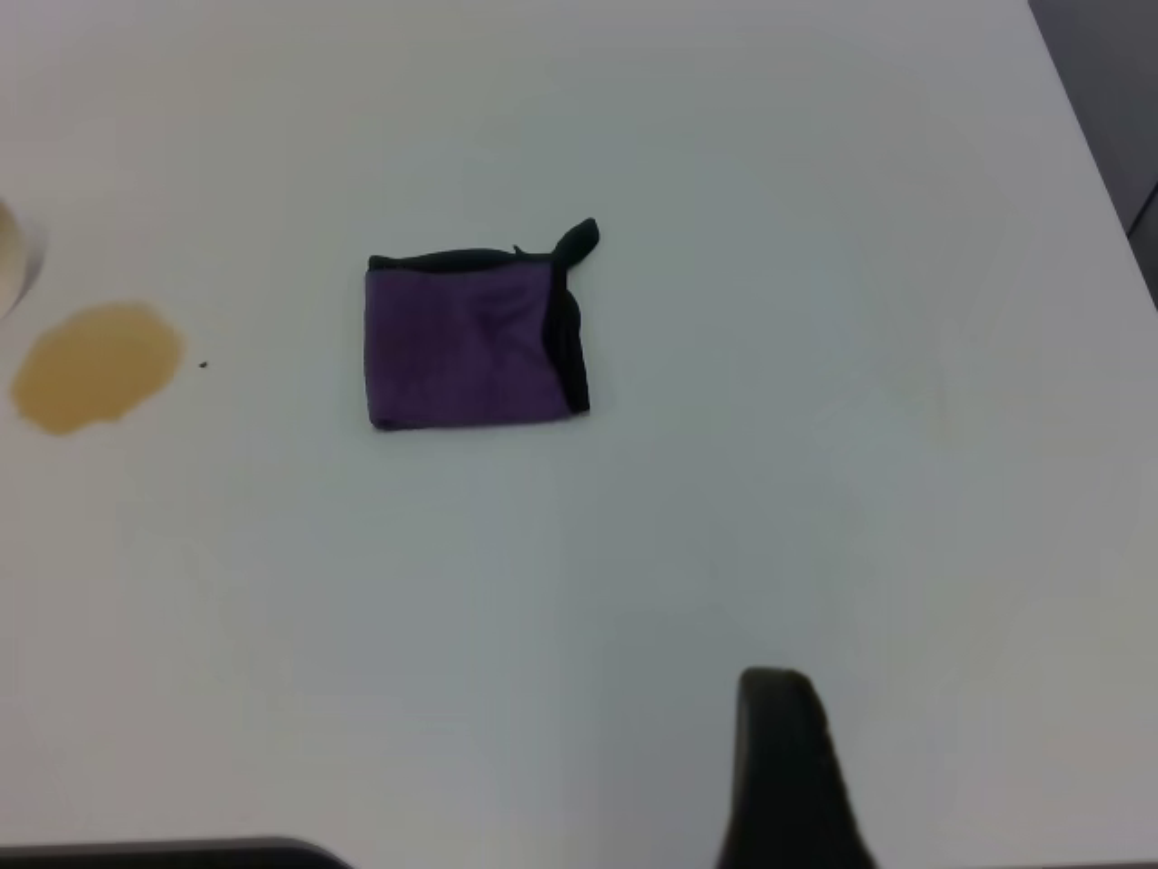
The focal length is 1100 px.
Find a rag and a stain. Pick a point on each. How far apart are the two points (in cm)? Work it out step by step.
Rag: at (476, 341), depth ~ 57.5 cm
Stain: at (94, 368), depth ~ 58.2 cm
Difference across the image ~ 20.1 cm
Depth difference = 58.2 - 57.5 = 0.7 cm
Distance = sqrt(difference across the image**2 + depth difference**2) = sqrt(20.1**2 + 0.7**2) = 20.1 cm
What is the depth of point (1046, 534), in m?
0.515
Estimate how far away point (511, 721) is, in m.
0.473
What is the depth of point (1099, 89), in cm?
81.9
